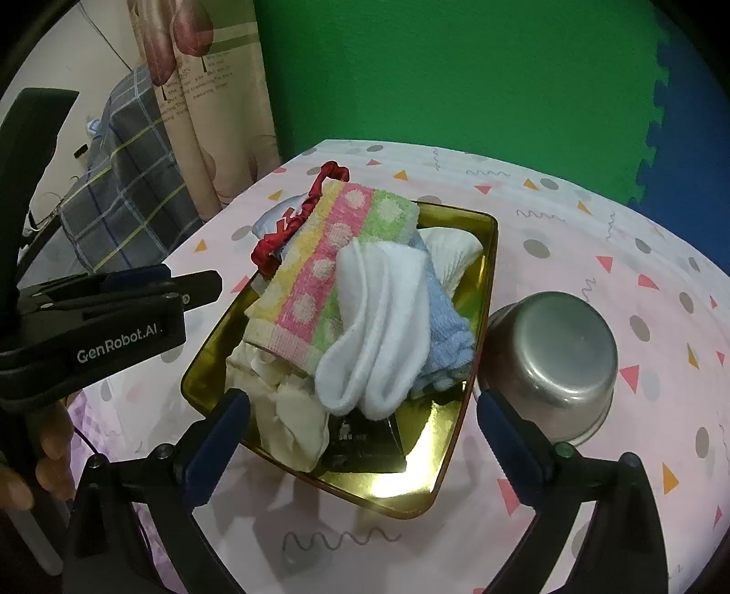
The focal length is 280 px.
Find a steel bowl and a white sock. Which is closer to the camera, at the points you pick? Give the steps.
Steel bowl: at (556, 352), depth ~ 14.4 cm
White sock: at (378, 320), depth ~ 11.8 cm
Comparison: 11.8 < 14.4
Answer: white sock
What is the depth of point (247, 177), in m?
0.511
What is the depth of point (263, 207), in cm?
38.6
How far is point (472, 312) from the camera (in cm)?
21.3
